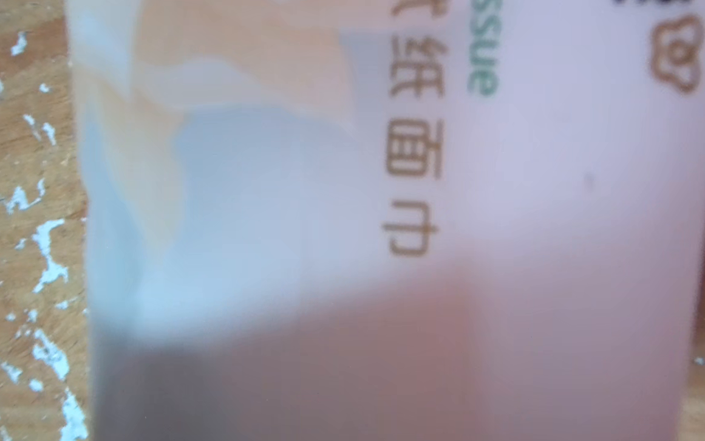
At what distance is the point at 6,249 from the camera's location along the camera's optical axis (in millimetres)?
189

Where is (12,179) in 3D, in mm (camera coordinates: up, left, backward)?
(18, 147, -181)

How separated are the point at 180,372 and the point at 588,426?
5.2cm

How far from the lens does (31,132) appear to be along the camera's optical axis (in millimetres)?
173

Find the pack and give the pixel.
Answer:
(395, 127)

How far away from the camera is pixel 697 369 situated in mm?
117

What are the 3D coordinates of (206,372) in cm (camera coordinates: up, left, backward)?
(-1.8, 1.9, -5.6)

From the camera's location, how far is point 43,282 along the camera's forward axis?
7.30 inches

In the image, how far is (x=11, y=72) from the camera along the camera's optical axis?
17.1 cm

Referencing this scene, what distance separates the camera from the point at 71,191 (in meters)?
0.172

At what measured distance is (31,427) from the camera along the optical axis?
0.203 metres

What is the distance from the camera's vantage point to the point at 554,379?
2.06 inches
